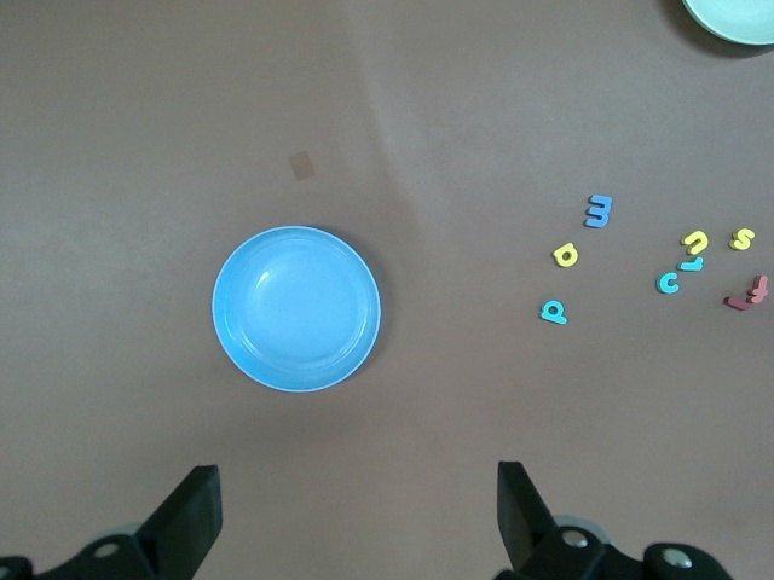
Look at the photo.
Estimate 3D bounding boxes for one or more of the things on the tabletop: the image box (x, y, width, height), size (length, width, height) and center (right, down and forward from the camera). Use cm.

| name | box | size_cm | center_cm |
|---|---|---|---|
| blue plate | [213, 226, 168, 166] | [19.3, 19.3, 2.1] | [-10.7, 2.4, 56.3] |

